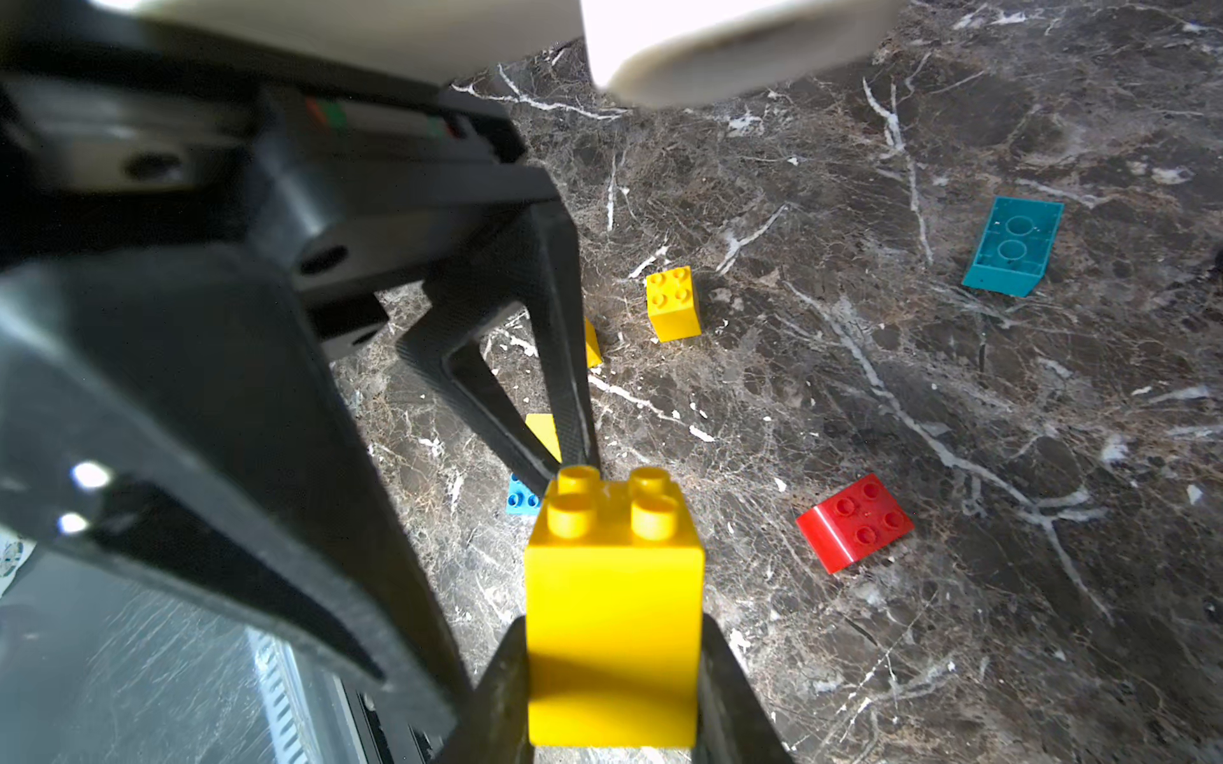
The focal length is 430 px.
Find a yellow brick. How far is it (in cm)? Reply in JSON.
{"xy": [612, 594], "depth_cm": 7.6}
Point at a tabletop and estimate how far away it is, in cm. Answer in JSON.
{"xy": [994, 463], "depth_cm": 23.5}
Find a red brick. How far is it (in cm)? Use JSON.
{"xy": [855, 523], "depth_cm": 23.2}
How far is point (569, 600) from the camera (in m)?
0.077
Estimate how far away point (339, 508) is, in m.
0.056
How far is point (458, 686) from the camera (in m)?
0.072
